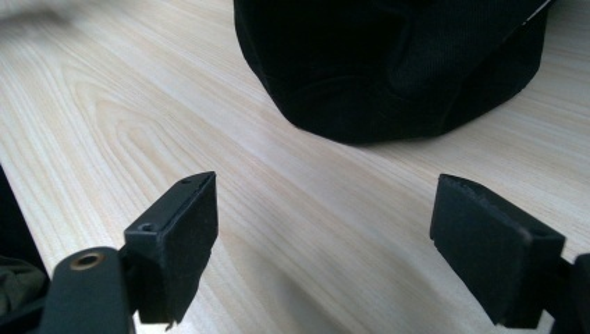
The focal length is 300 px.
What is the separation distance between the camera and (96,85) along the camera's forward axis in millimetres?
235

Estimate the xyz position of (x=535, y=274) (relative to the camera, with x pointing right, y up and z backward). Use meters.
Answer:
(0.048, -0.022, -0.060)

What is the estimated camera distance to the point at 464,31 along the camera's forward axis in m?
0.111

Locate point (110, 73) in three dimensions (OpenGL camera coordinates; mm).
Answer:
(-149, 76, -243)

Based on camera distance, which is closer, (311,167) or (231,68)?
(311,167)

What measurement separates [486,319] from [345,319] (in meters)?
0.046

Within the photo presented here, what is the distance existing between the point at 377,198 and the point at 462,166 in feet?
0.139

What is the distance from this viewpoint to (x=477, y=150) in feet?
0.462

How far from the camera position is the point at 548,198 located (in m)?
0.122

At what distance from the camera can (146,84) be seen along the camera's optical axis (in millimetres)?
224

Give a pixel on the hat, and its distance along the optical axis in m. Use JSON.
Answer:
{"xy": [397, 68], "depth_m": 0.125}

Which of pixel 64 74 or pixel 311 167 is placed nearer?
pixel 311 167

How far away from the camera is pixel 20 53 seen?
0.295m

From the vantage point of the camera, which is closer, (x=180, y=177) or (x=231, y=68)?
(x=180, y=177)

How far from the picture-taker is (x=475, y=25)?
110 mm

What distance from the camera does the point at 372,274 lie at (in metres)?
0.115

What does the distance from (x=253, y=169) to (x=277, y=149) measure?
0.055 feet

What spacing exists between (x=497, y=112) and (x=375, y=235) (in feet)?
0.312
